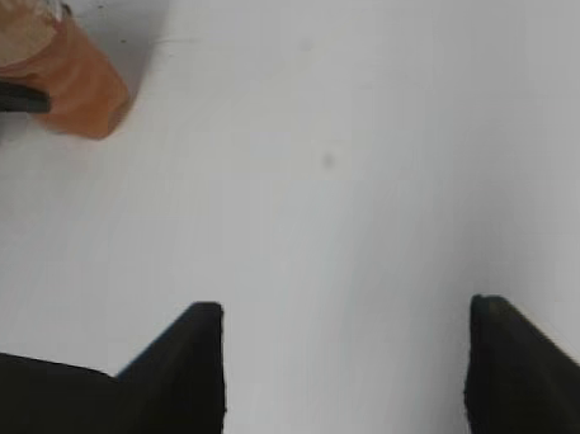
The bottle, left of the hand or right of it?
left

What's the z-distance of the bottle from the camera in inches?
about 11.8 inches

